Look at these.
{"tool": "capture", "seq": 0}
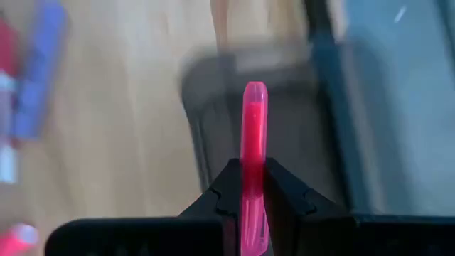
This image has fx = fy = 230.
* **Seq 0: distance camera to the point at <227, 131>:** 20.6 cm
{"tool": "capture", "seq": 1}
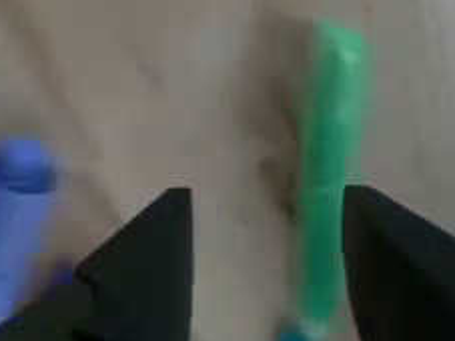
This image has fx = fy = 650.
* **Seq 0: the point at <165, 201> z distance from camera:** 19.7 cm
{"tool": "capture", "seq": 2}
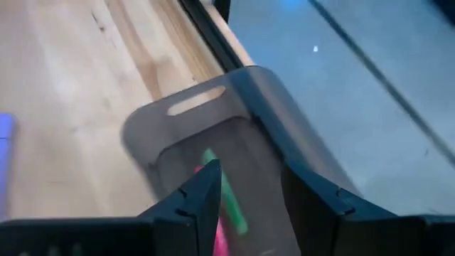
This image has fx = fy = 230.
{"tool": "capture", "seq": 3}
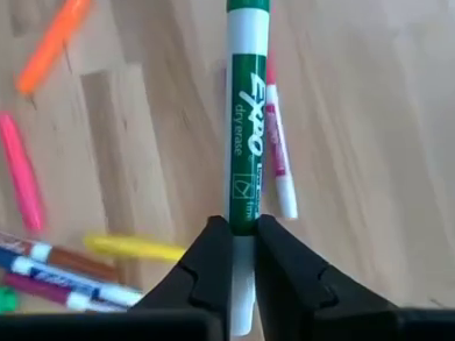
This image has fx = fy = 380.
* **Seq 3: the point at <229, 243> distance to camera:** 8.6 cm
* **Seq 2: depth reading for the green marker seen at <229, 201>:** 22.7 cm
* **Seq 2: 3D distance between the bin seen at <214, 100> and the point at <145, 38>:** 12.9 cm
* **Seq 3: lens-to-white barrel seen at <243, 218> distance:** 9.8 cm
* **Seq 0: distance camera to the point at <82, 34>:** 20.0 cm
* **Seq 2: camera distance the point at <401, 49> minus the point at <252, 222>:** 148.7 cm
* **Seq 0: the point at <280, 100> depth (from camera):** 21.5 cm
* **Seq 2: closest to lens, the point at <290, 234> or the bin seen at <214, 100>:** The point at <290, 234>
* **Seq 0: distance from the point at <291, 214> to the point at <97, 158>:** 18.5 cm
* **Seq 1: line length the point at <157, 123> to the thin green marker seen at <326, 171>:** 4.1 cm
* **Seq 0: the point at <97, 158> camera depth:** 19.3 cm
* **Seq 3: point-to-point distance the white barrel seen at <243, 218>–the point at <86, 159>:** 18.8 cm
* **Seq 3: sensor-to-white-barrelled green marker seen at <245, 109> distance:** 9.4 cm
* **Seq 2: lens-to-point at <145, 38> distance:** 30.2 cm
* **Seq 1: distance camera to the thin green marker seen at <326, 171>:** 15.3 cm
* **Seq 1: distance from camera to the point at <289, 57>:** 14.0 cm
